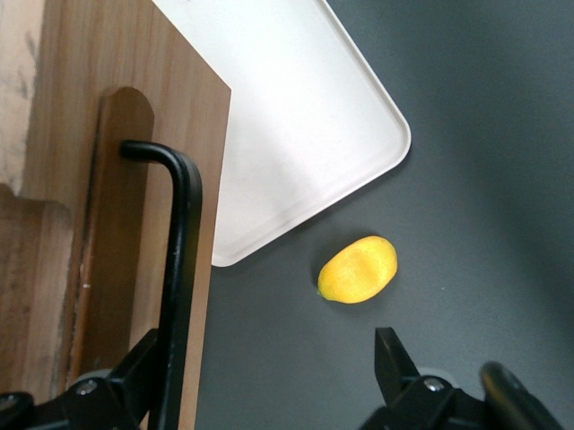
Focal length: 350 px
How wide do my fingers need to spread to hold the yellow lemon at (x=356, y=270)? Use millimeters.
53 millimeters
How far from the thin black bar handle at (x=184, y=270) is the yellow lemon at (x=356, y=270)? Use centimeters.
Estimated: 23.2 centimeters.
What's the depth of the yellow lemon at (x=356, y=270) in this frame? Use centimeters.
The depth is 33.0 centimeters.
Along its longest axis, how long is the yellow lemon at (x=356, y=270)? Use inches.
It's about 3.3 inches long.
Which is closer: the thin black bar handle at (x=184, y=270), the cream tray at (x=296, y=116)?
The thin black bar handle, by the look of it.
